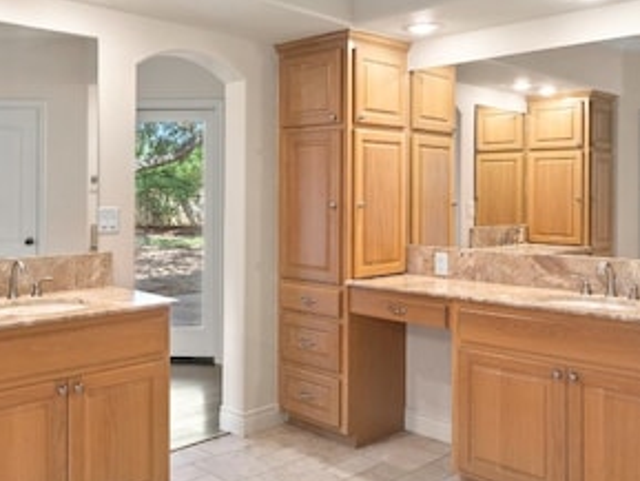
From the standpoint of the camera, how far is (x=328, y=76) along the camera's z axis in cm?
379

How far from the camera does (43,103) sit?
2.97 metres

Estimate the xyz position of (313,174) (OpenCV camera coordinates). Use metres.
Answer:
(-0.06, -0.38, 3.88)

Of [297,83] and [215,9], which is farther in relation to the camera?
[297,83]

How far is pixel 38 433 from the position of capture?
242cm

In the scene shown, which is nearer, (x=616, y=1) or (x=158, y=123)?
(x=616, y=1)

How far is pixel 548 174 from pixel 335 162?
3.56 ft

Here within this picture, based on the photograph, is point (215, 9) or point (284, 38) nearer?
point (215, 9)

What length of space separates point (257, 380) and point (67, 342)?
167cm

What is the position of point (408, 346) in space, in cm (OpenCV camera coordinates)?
(50, 62, 416)

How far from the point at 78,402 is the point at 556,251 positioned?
2424 millimetres

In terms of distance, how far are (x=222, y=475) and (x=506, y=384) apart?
55.4 inches

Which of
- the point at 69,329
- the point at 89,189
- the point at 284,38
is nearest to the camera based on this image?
the point at 69,329

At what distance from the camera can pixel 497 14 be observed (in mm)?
3470

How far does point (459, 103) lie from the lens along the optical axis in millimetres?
4052

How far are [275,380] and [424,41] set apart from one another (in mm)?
2155

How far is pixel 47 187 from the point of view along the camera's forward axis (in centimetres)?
300

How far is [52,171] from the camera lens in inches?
119

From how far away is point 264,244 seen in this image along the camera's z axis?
4020 millimetres

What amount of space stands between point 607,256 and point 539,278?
1.15 ft

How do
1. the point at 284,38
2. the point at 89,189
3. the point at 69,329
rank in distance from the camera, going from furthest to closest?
the point at 284,38, the point at 89,189, the point at 69,329

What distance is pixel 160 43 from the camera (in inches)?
134

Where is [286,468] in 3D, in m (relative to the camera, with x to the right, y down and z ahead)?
(-0.19, 1.15, 3.50)
